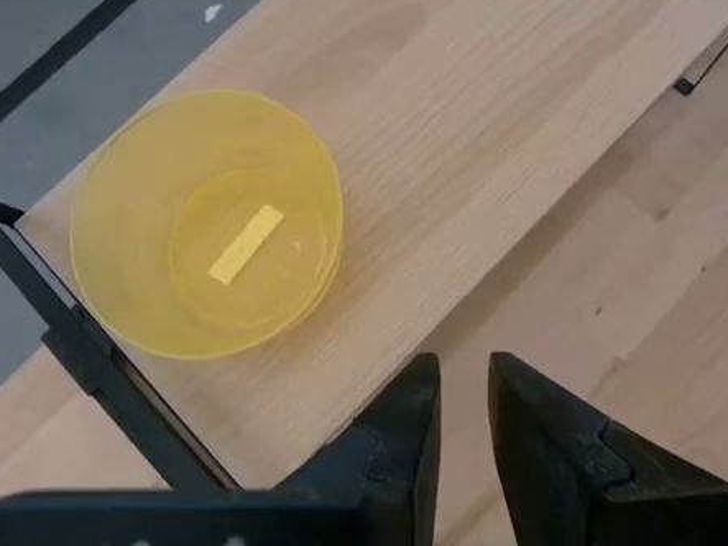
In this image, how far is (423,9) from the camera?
0.284 metres

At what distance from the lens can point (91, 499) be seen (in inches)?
1.39

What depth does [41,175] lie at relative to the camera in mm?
1479

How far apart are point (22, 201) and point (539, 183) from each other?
1557mm

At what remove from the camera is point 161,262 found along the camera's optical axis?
0.272 metres

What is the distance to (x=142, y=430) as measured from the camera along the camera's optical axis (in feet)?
0.730

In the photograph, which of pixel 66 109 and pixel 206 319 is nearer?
pixel 206 319

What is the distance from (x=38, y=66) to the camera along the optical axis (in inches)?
61.09

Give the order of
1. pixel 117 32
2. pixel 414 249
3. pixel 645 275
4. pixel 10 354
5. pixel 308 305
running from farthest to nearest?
pixel 117 32 → pixel 10 354 → pixel 645 275 → pixel 414 249 → pixel 308 305

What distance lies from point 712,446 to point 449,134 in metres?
0.285

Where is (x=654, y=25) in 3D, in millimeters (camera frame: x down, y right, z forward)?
(-129, 151, 261)

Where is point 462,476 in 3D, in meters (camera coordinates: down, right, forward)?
(0.142, 0.070, 0.365)

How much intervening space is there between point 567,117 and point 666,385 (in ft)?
0.711

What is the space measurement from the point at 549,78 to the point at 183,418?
24.4 cm

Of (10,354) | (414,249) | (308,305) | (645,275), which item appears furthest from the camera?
(10,354)

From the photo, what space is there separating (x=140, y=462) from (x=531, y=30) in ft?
1.273

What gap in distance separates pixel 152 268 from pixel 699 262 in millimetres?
364

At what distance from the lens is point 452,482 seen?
1.197 ft

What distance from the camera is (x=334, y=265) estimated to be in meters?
0.242

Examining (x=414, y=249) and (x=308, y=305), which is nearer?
(x=308, y=305)

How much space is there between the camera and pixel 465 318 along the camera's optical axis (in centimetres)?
38.8

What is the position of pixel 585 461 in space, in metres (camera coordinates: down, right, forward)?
(0.022, 0.025, 0.058)
